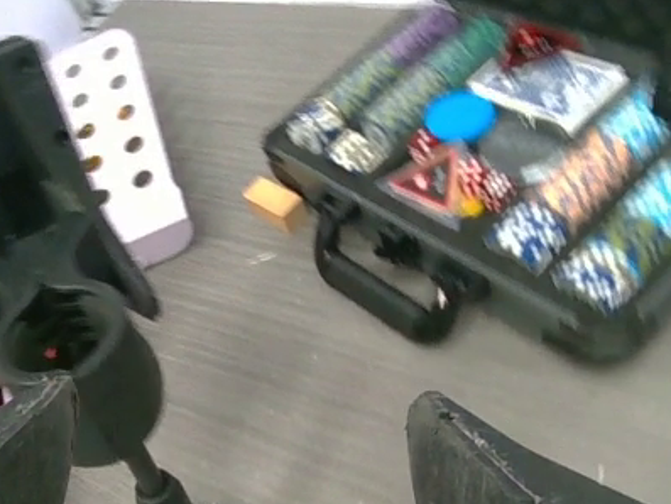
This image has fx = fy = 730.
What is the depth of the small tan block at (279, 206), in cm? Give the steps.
Real span ≈ 5.6 cm
Edge pixels: (250, 185), (301, 222)
Span in the image = √((301 − 250)² + (222 − 185)²) = 63 px
Depth = focal length × real span ÷ span in the image = 730 × 5.6 ÷ 63 = 64.9 cm
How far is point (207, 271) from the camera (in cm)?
63.6
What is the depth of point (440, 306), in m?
0.492
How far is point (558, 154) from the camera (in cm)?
49.2
